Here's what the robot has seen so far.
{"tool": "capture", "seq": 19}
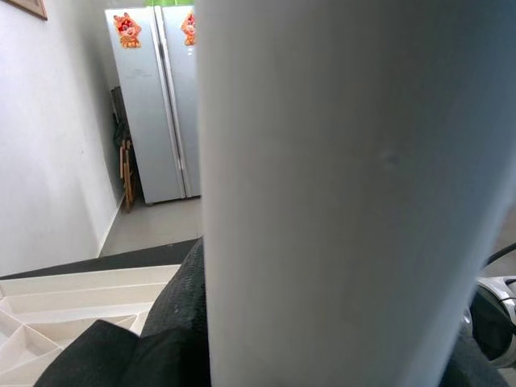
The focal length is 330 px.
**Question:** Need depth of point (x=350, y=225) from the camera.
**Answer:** approximately 4.8 cm

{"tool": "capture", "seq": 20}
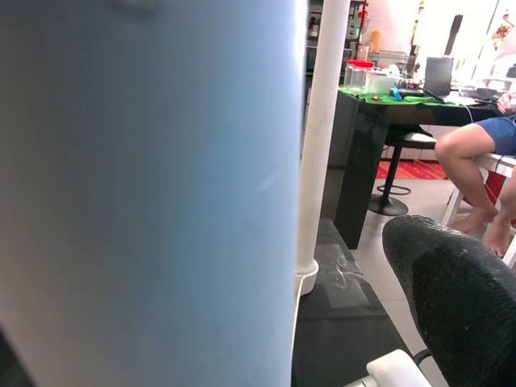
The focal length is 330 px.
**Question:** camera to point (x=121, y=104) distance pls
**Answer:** approximately 7.2 cm

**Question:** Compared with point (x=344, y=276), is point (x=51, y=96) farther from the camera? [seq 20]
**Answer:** no

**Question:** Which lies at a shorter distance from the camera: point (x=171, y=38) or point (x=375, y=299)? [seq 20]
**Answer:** point (x=171, y=38)

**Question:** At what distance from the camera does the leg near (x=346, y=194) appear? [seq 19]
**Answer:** approximately 4.7 cm

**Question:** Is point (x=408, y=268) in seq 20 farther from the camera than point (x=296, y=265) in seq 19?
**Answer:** yes

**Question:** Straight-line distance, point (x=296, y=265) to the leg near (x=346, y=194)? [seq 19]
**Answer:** approximately 1.4 cm

